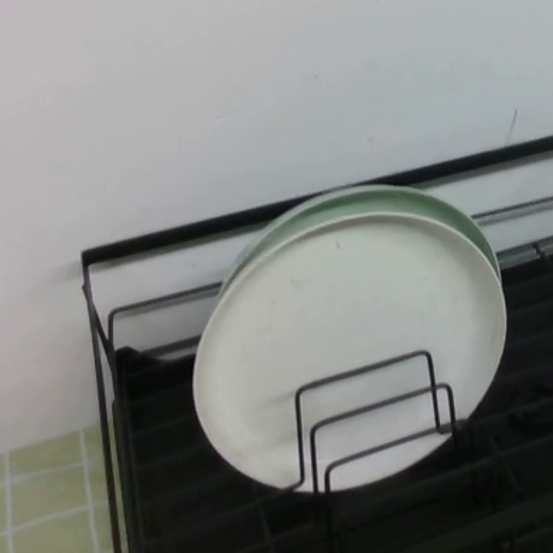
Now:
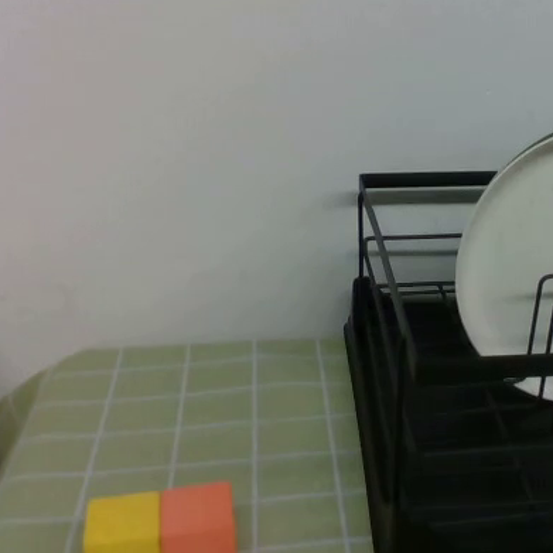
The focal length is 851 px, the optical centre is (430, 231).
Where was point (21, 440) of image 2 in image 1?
out of view
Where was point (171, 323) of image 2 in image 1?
out of view
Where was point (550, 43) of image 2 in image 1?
[273, 76]
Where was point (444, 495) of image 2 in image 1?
out of view
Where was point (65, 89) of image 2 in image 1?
out of view
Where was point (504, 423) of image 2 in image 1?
[286, 540]
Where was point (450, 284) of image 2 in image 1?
hidden
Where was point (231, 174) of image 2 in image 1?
out of view
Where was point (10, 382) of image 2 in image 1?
out of view
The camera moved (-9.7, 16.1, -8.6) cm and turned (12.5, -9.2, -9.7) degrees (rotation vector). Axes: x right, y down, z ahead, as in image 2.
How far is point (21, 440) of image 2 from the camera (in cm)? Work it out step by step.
Same point in image 1: out of view, so can't triangulate
Depth by eye ≈ 58.3 cm
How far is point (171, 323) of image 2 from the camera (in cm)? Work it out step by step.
Same point in image 1: out of view, so can't triangulate
Depth by eye ≈ 70.7 cm
